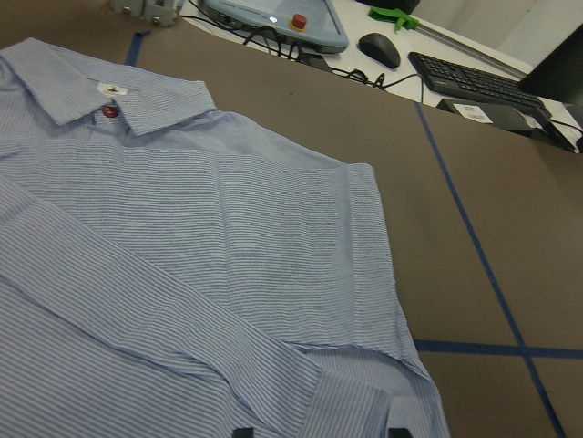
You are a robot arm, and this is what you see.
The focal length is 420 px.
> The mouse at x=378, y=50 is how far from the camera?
about 93.6 cm
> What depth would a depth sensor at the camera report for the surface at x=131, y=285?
about 28.2 cm
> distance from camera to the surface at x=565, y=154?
about 75.1 cm
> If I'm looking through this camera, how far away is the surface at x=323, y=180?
about 43.4 cm
